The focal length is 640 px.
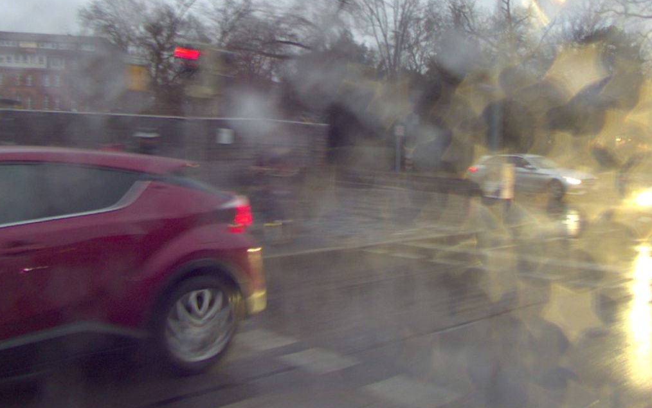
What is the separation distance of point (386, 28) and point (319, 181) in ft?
197

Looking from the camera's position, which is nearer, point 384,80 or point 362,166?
point 362,166

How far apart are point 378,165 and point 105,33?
79.9 feet

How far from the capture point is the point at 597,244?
34.6 ft

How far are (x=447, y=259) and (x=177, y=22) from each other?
1417 inches

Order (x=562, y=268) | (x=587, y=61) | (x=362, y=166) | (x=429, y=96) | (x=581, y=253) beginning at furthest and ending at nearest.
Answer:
(x=429, y=96)
(x=362, y=166)
(x=587, y=61)
(x=581, y=253)
(x=562, y=268)

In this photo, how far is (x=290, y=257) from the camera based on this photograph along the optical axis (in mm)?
11187

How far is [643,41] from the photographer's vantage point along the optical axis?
3889 cm

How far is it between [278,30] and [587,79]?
24.3m

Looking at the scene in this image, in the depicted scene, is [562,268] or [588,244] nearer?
[562,268]

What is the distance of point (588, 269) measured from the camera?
28.0 feet

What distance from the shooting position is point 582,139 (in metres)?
40.6

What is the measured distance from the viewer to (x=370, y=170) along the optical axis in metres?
41.9

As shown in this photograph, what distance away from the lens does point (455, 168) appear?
39.1 m

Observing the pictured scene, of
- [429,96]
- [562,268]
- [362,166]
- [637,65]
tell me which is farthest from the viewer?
[429,96]

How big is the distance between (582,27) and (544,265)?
1293 inches

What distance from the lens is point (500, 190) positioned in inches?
642

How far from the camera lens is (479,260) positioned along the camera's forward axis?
29.3ft

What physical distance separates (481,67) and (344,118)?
15.4 metres

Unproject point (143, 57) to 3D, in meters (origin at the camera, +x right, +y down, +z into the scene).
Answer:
(-4.82, -3.69, 16.24)

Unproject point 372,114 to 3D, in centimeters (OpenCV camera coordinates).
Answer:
(371, -696, 5178)

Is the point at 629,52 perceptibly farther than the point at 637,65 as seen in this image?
Yes

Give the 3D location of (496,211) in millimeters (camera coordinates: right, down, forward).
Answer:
(4222, 146, 16377)
